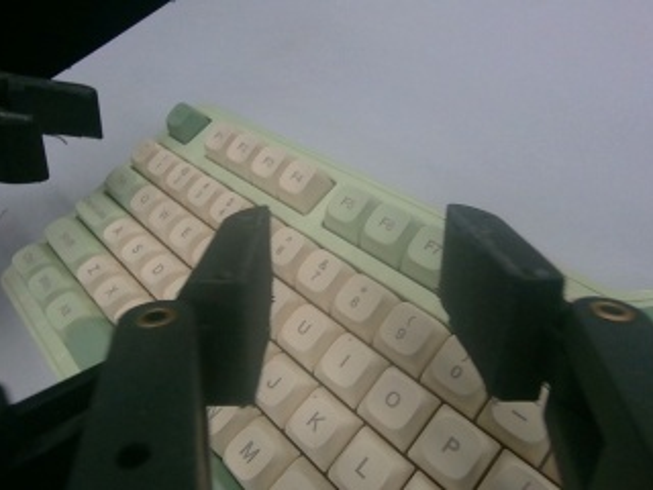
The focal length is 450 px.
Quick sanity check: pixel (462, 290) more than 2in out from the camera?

yes

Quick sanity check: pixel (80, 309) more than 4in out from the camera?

yes

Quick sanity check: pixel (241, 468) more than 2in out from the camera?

yes

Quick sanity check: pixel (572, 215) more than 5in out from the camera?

yes

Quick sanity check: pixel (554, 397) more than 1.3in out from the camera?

yes

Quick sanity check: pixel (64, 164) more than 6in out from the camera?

yes

